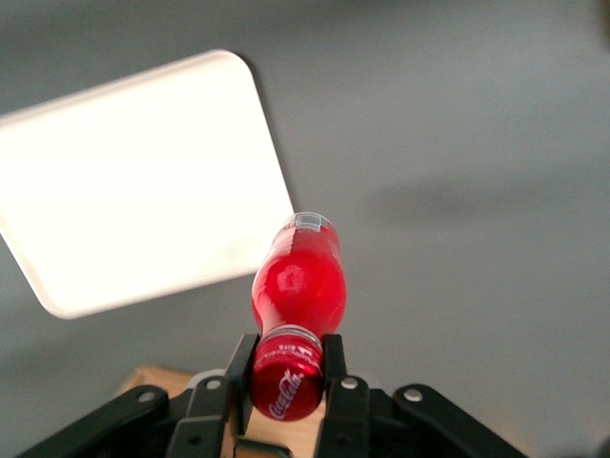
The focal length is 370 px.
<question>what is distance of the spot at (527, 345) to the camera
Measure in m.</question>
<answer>0.540m.</answer>
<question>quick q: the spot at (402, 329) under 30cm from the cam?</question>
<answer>No.</answer>
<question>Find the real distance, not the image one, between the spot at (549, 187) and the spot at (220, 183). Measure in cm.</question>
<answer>41.7cm.</answer>
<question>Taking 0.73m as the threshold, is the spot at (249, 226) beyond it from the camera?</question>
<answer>No.</answer>
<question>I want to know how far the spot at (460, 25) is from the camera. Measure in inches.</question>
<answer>16.0in.</answer>
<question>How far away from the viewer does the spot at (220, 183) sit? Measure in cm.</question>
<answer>46.0cm.</answer>
